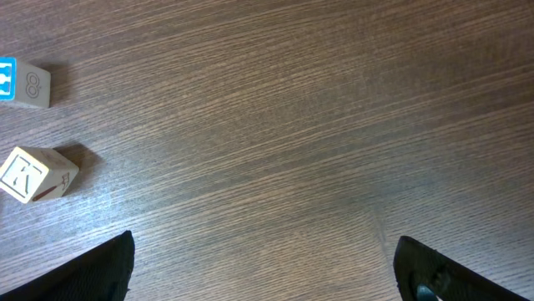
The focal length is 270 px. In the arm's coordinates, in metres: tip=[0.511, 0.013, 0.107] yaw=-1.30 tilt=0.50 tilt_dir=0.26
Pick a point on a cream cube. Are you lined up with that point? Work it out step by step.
Cream cube: at (37, 171)
Going straight down, the gripper lands at: (264, 205)
Error right in the image: about -0.156 m
Error up in the image: about 0.025 m
Image right, in the arm's axes = (cos(yaw), sin(yaw)) = (cos(-1.30), sin(-1.30)) = (0.267, -0.964)
Image up, in the arm's axes = (-sin(yaw), cos(yaw)) = (0.964, 0.267)
Move = error right * image right + error up * image up = -0.156 * (0.267, -0.964) + 0.025 * (0.964, 0.267) = (-0.018, 0.157) m
New position = tip + move = (0.511, 0.013) + (-0.018, 0.157) = (0.493, 0.170) m
Length of the move = sqrt((-0.018)^2 + 0.157^2) = 0.158 m
Lined up (within 0.02 m)? 0.158 >= 0.02, so no
